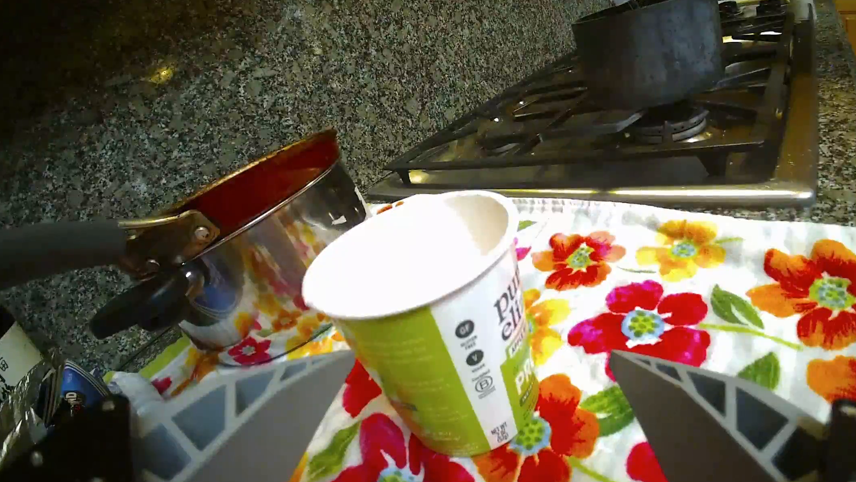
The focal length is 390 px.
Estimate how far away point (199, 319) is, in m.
0.257
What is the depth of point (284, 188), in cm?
25.6
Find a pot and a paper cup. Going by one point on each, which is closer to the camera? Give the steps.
Pot: at (220, 263), depth ≈ 23.9 cm
Paper cup: at (424, 272), depth ≈ 19.1 cm
Comparison: 19.1 < 23.9
Answer: paper cup
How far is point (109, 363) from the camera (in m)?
0.383
